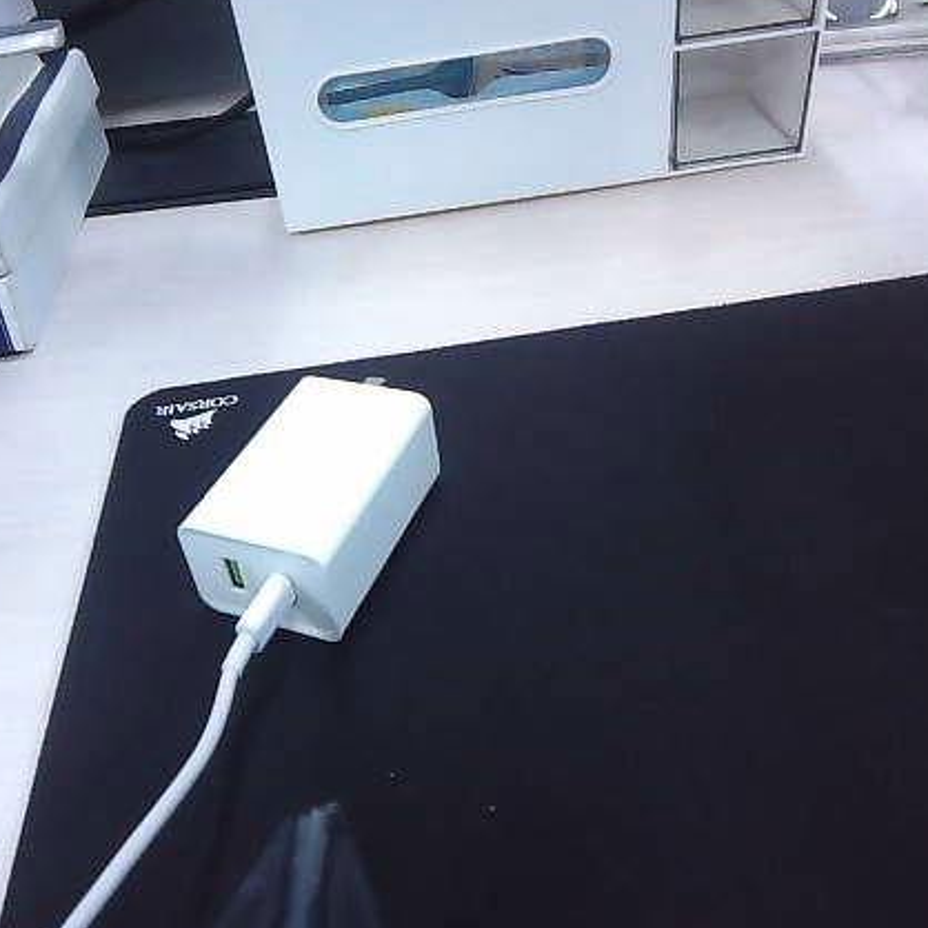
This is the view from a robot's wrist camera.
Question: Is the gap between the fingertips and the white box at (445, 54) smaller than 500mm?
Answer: yes

